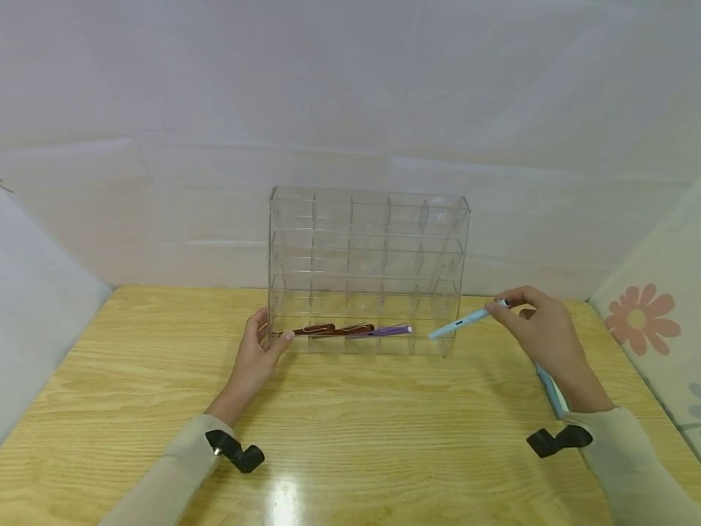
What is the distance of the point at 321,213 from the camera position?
0.560 m

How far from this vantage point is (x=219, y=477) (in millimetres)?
452

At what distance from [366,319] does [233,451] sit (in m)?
0.325

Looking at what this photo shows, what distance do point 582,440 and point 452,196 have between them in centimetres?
38.7

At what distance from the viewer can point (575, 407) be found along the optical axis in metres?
0.362

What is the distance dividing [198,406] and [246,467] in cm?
15.6

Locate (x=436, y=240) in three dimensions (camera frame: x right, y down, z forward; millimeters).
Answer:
(155, -46, 621)

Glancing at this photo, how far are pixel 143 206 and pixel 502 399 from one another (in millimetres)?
672

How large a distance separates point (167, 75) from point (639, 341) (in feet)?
2.905

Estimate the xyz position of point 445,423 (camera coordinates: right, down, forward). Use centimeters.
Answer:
(14.5, 27.0, 52.3)

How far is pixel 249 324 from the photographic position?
546 mm

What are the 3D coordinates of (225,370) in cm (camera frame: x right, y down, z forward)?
(-20.1, 19.3, 57.0)

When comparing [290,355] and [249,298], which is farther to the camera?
[249,298]

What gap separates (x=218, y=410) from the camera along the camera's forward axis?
444mm

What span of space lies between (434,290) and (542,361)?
0.307 meters

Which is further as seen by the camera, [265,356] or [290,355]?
[290,355]

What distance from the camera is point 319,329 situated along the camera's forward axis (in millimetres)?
540

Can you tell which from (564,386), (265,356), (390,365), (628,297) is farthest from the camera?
(628,297)

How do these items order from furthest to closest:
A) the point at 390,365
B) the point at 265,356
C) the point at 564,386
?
1. the point at 390,365
2. the point at 265,356
3. the point at 564,386

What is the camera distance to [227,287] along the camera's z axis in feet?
2.351

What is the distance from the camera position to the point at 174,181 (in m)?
0.530

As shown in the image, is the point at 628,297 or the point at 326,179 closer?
the point at 326,179

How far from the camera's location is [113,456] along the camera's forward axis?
474 millimetres
